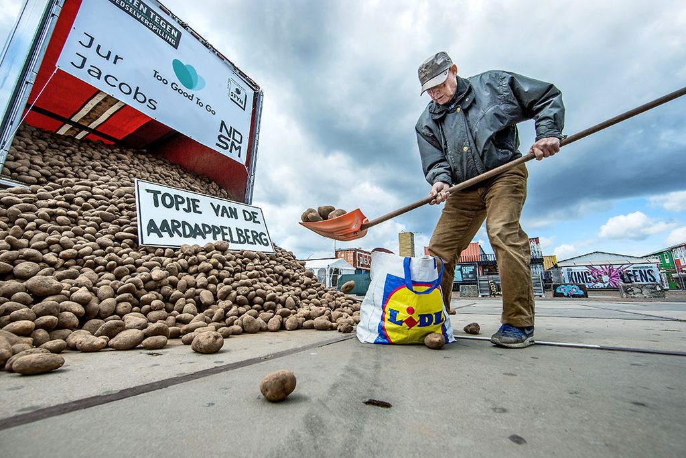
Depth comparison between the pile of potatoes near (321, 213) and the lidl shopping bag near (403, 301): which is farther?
The pile of potatoes is the more distant one.
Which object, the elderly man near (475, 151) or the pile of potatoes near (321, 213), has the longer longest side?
The elderly man is the bigger object.
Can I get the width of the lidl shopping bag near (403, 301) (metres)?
It's about 0.39 m across.
